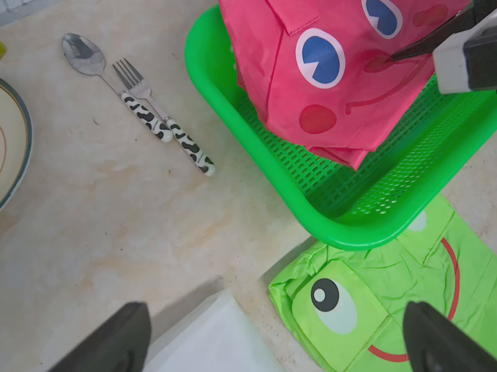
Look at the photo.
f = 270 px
Teleop here — fingers closer to the fork at pixel (133, 79) or the bright green basket at pixel (328, 206)?
bright green basket
